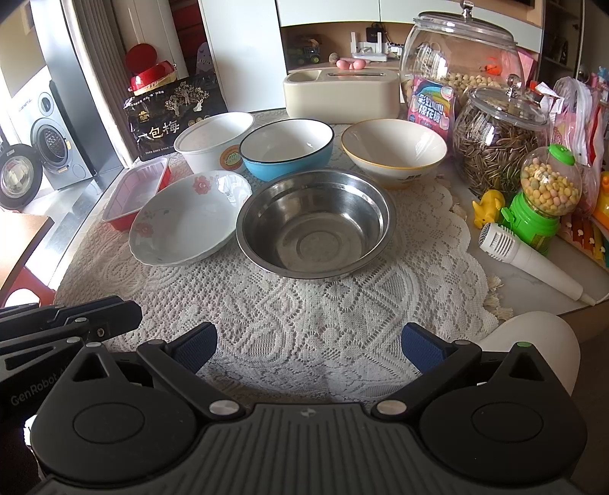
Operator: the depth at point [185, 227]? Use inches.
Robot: 15
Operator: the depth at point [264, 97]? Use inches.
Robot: 64
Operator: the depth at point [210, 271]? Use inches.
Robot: 13
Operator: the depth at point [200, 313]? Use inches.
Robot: 12
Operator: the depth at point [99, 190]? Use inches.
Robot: 56
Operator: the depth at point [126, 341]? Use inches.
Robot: 11
